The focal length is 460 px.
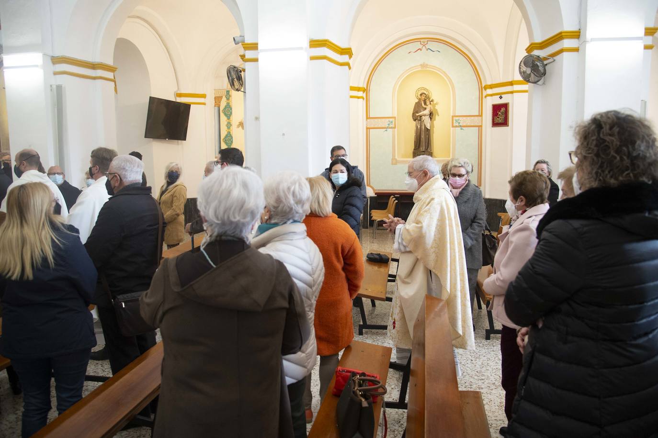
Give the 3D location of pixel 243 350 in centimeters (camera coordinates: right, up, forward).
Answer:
(-28, -43, 151)

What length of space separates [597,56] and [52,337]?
6632 millimetres

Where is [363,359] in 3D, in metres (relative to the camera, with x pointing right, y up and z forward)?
(0.21, -0.87, 2.83)

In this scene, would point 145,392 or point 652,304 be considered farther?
point 145,392

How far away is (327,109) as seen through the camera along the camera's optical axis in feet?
22.4

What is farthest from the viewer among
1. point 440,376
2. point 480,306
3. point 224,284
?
point 480,306

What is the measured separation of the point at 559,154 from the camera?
20.6 ft

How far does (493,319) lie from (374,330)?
49.1 inches

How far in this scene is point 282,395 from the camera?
1.75 m

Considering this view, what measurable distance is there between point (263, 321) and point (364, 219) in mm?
10929

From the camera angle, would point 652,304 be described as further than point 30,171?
No

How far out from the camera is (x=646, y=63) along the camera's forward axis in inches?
250

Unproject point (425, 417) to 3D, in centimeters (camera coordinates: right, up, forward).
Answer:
(37, -76, 176)

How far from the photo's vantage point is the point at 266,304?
151 cm

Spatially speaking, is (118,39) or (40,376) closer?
(40,376)

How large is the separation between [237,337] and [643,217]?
1.34 metres

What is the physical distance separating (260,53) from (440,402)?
5.72 meters

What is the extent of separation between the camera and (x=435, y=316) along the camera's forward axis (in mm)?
2732

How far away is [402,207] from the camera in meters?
12.9

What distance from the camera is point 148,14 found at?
10.6 m

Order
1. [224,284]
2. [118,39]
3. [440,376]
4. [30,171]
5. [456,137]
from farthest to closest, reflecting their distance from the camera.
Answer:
[456,137]
[118,39]
[30,171]
[440,376]
[224,284]

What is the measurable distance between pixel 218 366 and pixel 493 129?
11.7 metres

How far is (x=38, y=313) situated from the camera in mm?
2398
